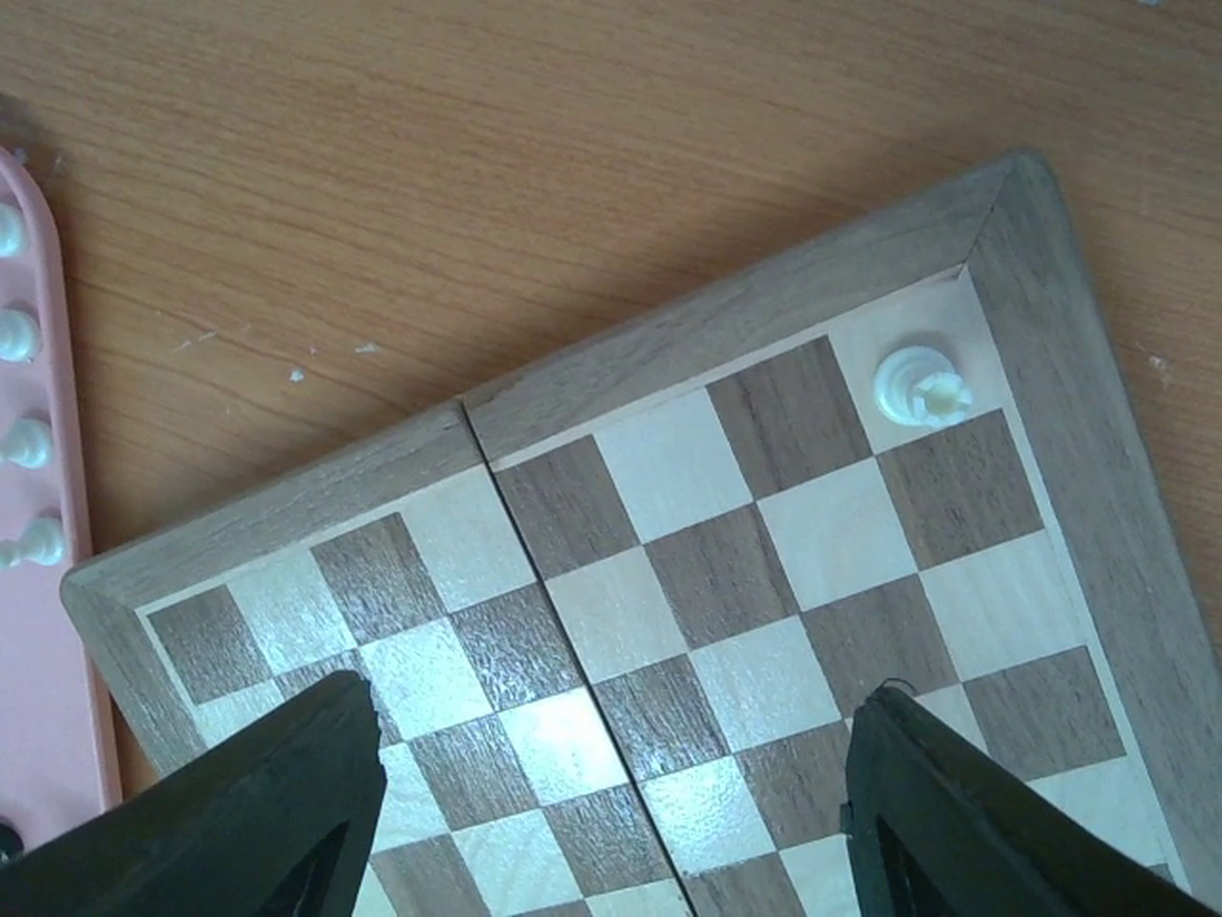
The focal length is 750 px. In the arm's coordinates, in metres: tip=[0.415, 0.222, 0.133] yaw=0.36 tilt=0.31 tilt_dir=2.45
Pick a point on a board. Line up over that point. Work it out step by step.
Board: at (621, 581)
Where the gripper would land: (682, 528)
Offset right in the image ≈ -0.015 m
Offset up in the image ≈ -0.016 m
Image right, in the arm's axes = (cos(yaw), sin(yaw)) = (cos(0.36), sin(0.36)) = (0.936, 0.352)
Image up, in the arm's axes = (-sin(yaw), cos(yaw)) = (-0.352, 0.936)
Move = offset right × image right + offset up × image up = -0.015 × (0.936, 0.352) + (-0.016) × (-0.352, 0.936) = (-0.008, -0.020) m
New position = tip + move = (0.415, 0.222) + (-0.008, -0.020) = (0.407, 0.202) m
Length of the move = √((-0.008)² + (-0.020)²) = 0.022 m
Lined up to begin with (within 0.02 m)? 0.022 ≥ 0.02, so no
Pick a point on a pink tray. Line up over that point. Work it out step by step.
Pink tray: at (58, 730)
Where the gripper would land: (682, 528)
Offset right in the image ≈ -0.219 m
Offset up in the image ≈ -0.091 m
Image right, in the arm's axes = (cos(yaw), sin(yaw)) = (cos(0.36), sin(0.36)) = (0.936, 0.352)
Image up, in the arm's axes = (-sin(yaw), cos(yaw)) = (-0.352, 0.936)
Move = offset right × image right + offset up × image up = -0.219 × (0.936, 0.352) + (-0.091) × (-0.352, 0.936) = (-0.173, -0.162) m
New position = tip + move = (0.415, 0.222) + (-0.173, -0.162) = (0.242, 0.060) m
Length of the move = √((-0.173)² + (-0.162)²) = 0.237 m
Lined up to begin with (within 0.02 m)? 0.237 ≥ 0.02, so no
